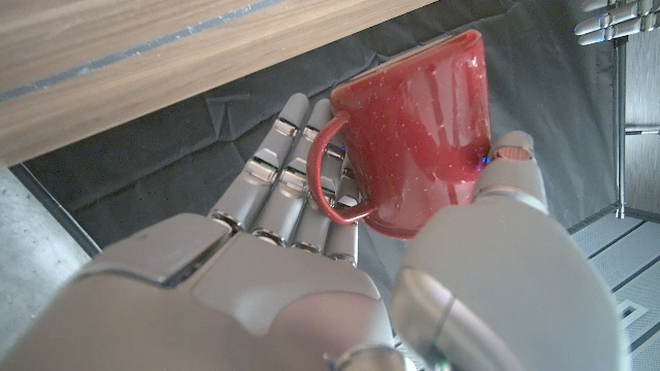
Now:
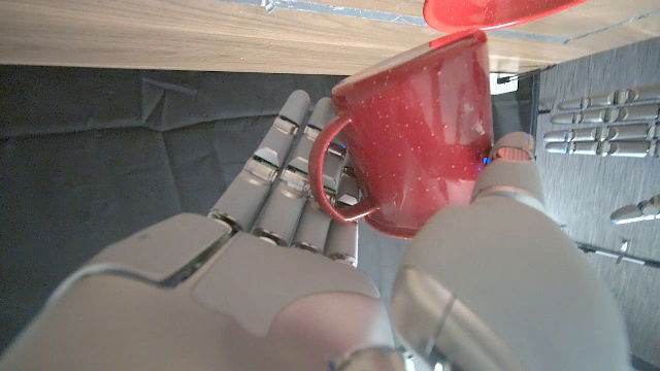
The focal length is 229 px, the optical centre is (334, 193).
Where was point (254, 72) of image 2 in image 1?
[292, 57]
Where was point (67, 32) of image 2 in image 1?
[158, 83]
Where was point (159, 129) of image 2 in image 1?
[230, 139]
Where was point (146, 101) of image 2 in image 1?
[215, 118]
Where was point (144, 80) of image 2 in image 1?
[209, 101]
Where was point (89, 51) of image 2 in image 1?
[170, 92]
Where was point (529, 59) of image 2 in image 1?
out of view
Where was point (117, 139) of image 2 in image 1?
[204, 158]
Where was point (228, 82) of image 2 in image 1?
[273, 76]
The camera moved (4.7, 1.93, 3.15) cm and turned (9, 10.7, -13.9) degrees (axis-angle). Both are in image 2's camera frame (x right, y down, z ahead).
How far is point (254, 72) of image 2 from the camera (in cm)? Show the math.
In image 1: (292, 57)
Lens distortion: small, but non-square pixels can throw off triangulation
Depth ≈ 51.2 cm
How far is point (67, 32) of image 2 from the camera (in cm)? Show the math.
In image 1: (158, 83)
Lens distortion: small, but non-square pixels can throw off triangulation
Depth ≈ 29.3 cm
